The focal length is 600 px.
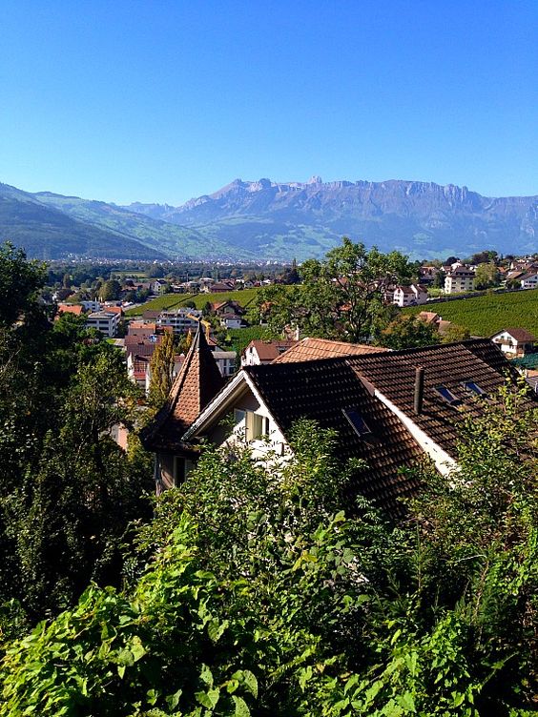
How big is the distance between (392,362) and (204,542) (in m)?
11.1

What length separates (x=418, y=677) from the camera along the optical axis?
420cm

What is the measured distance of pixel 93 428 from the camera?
57.5ft

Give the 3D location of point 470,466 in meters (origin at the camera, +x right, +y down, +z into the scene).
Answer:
(2.73, 1.47, 8.19)

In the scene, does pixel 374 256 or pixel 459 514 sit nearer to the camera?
pixel 459 514

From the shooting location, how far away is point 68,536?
1010 centimetres

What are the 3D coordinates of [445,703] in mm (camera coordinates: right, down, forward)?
(1252, 2439, 4277)

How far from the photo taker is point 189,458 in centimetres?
1587

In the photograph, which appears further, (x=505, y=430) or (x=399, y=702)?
(x=505, y=430)

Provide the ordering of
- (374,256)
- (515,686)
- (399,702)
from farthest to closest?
(374,256) → (515,686) → (399,702)

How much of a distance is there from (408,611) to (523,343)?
73677 millimetres

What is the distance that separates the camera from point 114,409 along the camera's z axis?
20000 mm

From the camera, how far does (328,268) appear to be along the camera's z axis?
3034 centimetres

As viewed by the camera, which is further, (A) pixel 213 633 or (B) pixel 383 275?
(B) pixel 383 275

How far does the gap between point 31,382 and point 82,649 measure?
1608 cm

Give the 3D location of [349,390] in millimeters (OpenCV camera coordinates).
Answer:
(1940, 769, 14555)

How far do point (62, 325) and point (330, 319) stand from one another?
628 inches

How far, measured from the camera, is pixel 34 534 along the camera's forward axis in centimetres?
982

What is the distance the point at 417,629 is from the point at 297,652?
1100 millimetres

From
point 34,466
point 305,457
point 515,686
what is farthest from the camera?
point 34,466

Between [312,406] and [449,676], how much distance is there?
9020 mm

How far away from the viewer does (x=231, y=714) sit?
3.69 m

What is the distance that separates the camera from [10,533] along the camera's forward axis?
1002 cm
